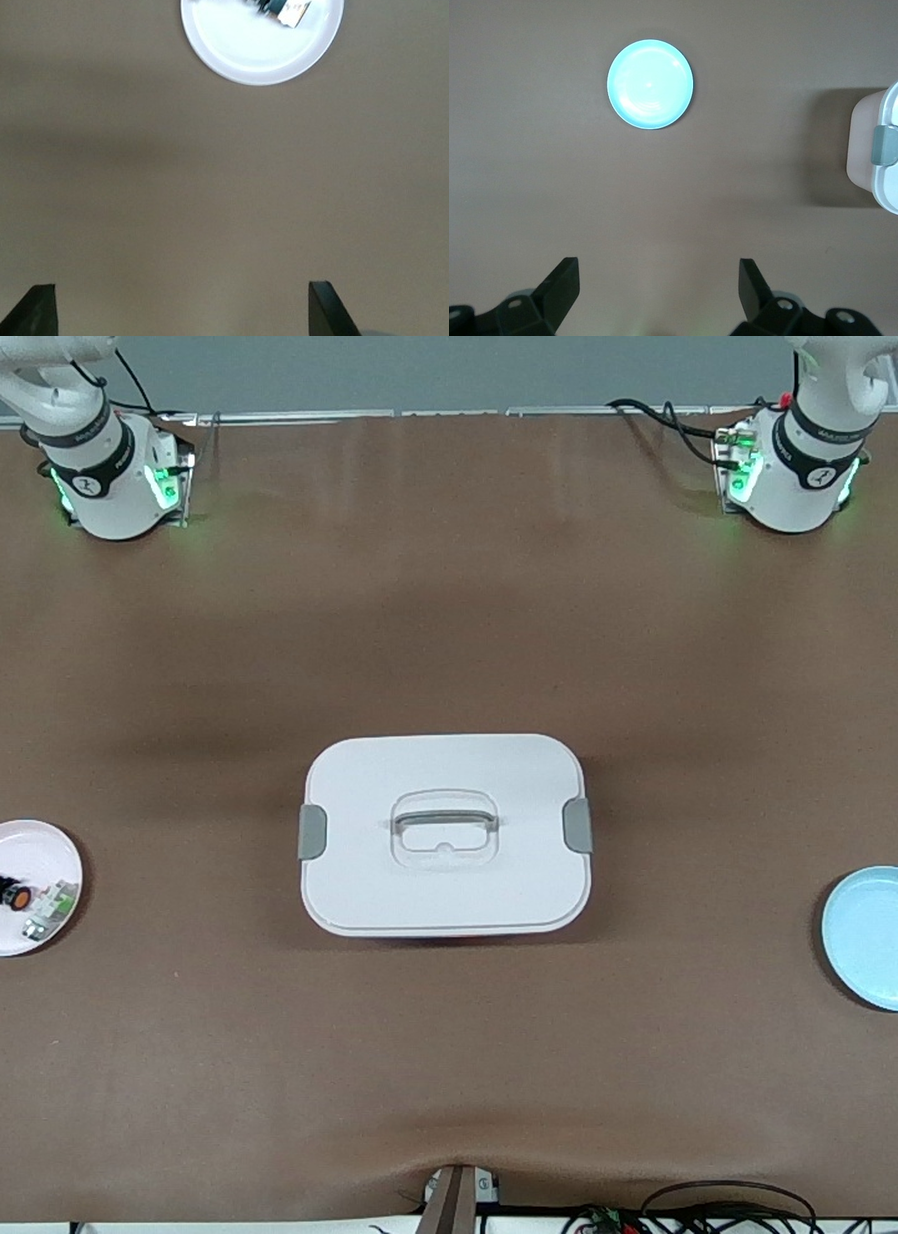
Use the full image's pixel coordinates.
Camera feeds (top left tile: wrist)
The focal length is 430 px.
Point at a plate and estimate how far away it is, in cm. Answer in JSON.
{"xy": [264, 54], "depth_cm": 51.4}
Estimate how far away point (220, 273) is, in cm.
59.3
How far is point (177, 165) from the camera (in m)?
0.550
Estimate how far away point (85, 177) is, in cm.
55.2
